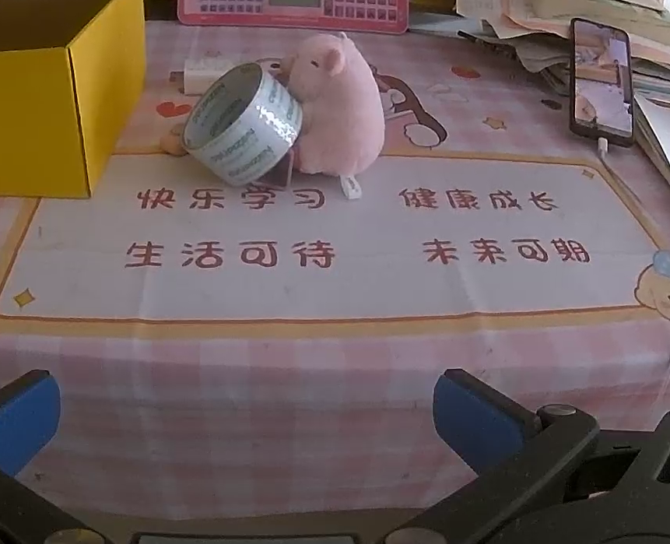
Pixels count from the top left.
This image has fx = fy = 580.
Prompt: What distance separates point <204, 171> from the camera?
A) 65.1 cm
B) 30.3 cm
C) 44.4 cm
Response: C) 44.4 cm

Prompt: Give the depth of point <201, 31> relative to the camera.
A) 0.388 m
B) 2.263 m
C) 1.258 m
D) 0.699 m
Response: D) 0.699 m

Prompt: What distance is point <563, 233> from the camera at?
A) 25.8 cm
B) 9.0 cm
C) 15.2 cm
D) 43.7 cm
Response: D) 43.7 cm

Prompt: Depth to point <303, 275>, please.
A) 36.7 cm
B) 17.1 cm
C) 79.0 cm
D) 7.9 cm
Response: A) 36.7 cm

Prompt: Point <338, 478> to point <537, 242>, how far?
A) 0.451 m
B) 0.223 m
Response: B) 0.223 m

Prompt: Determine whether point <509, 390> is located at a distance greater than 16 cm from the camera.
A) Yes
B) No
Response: A) Yes

